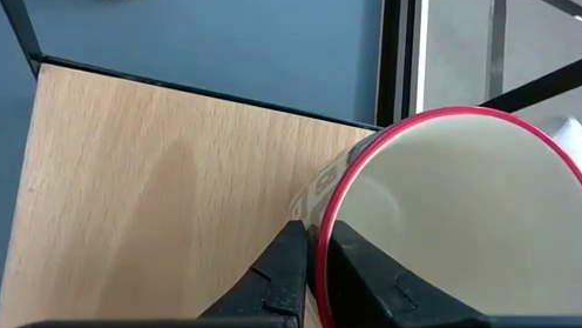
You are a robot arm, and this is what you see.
Checking: how far is the spot at (108, 18) from my camera right now?
[a] 21.4 centimetres
[b] 12.1 centimetres
-> a
Of the two, the spot at (1, 92) and the spot at (110, 314), which is closest to the camera?
[a] the spot at (1, 92)
[b] the spot at (110, 314)
-> b
From this vantage point, how far off is the spot at (553, 152)?
[a] 3.2 centimetres
[b] 1.8 centimetres
[c] 6.0 centimetres
[d] 11.0 centimetres
-> d
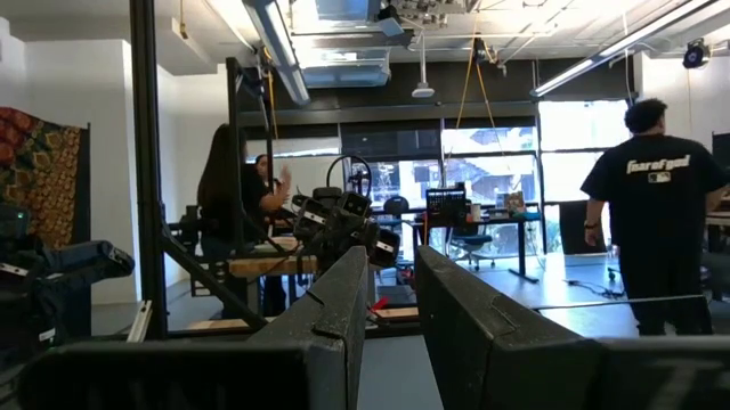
Checking: how far is the spot at (497, 57) from my camera right now?
[a] 106.9 centimetres
[b] 417.2 centimetres
[c] 54.1 centimetres
[d] 211.2 centimetres
-> b
Of the two, the spot at (333, 285) and the spot at (483, 114), which is closest to the camera?
[a] the spot at (483, 114)
[b] the spot at (333, 285)
-> b
From this vantage point, how far off is the spot at (497, 152)?
[a] 841.8 centimetres
[b] 420.5 centimetres
-> b
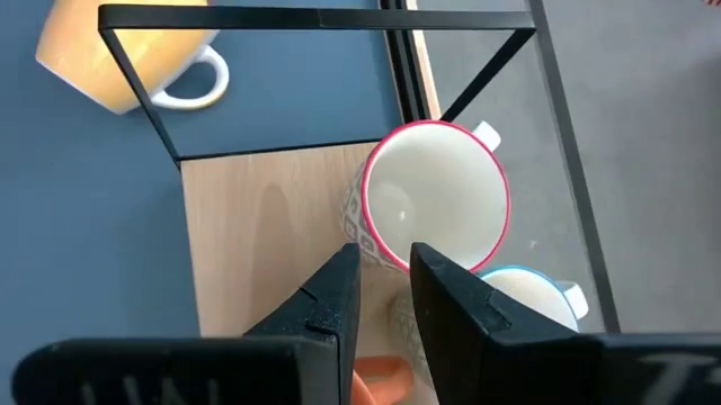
Checking: how far is the spot at (92, 182) from my camera right now?
[a] 28.0 centimetres
[b] 58.4 centimetres
-> a
Of the two, the spot at (252, 106) and the spot at (629, 197), which is closest to the camera?
[a] the spot at (629, 197)
[b] the spot at (252, 106)
-> b
From this vantage point, how far off is the spot at (188, 24)?
[a] 13.9 centimetres
[b] 44.7 centimetres
[c] 24.9 centimetres
-> a
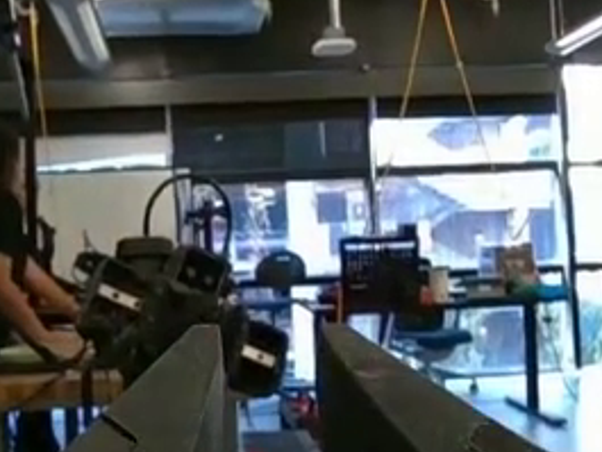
Checking: how far is the spot at (312, 14) from my camera right now?
[a] 200.1 centimetres
[b] 926.4 centimetres
[c] 430.5 centimetres
[d] 1993.4 centimetres
-> c
From this vantage point, how far off is the spot at (528, 201)?
[a] 911.7 centimetres
[b] 431.2 centimetres
-> b
